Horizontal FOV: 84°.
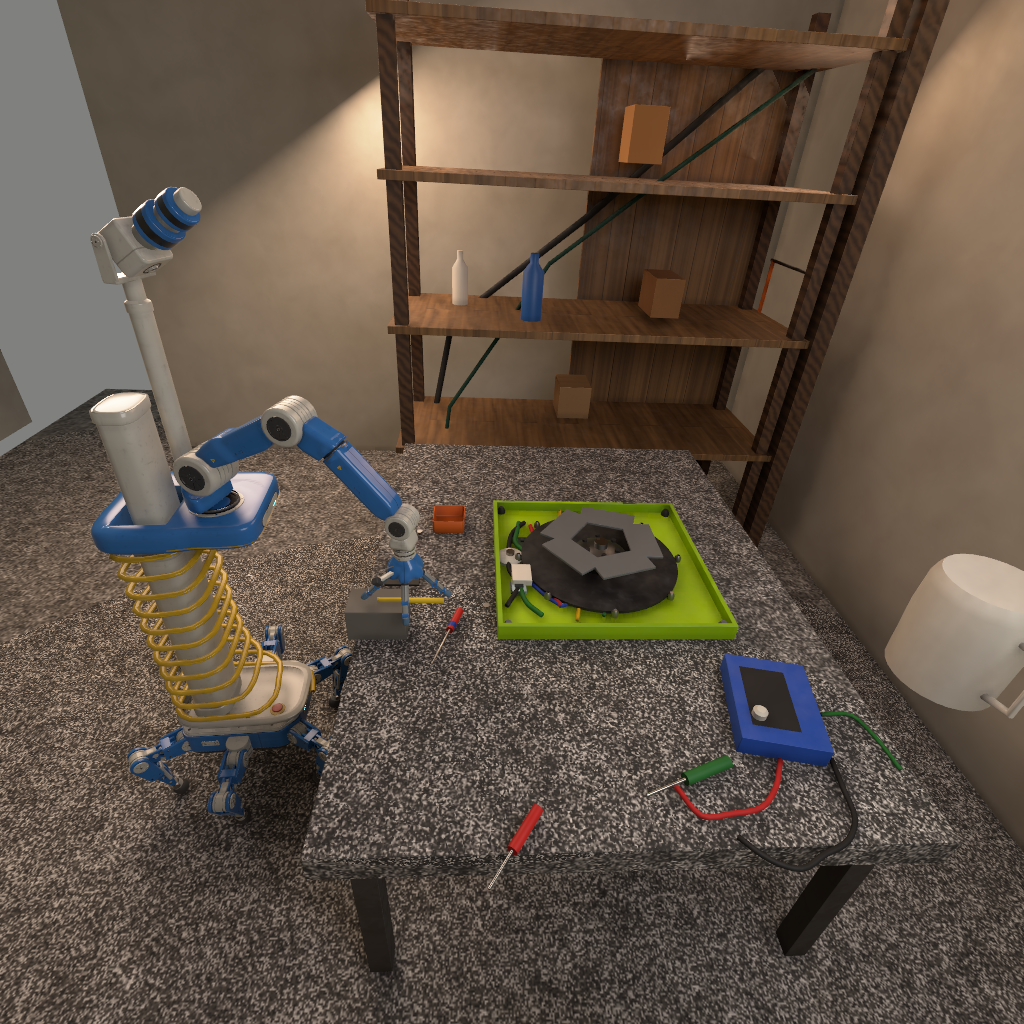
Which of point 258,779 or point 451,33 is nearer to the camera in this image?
point 258,779

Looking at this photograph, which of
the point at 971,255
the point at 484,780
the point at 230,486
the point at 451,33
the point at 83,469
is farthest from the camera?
the point at 83,469

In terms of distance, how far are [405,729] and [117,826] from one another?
1217 millimetres

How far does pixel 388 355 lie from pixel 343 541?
133.1 centimetres

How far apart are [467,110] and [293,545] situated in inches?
99.27

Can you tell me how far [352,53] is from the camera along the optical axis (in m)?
2.870

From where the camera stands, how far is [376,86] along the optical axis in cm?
294.6

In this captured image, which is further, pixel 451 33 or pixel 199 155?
pixel 199 155

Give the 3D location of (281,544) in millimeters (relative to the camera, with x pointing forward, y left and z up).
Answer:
(3080, 1259, -178)

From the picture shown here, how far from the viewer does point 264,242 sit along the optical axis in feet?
10.875

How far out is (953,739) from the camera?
2.143m

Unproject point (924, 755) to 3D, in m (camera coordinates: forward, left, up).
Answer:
(2.159, -1.579, -0.932)

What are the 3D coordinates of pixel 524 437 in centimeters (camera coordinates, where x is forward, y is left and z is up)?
(301.4, -6.7, 39.8)

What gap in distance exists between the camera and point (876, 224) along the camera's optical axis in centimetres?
260.0

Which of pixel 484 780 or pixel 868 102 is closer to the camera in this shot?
pixel 484 780

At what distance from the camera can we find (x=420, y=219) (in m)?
3.289

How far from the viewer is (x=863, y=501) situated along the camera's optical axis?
2.658 meters

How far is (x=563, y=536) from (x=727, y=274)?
7.206ft

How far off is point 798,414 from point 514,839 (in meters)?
2.503

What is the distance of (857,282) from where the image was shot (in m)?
2.724

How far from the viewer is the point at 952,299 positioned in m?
2.178

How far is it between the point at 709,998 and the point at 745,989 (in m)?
0.106

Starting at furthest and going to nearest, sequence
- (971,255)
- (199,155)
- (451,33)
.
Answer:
1. (199,155)
2. (451,33)
3. (971,255)
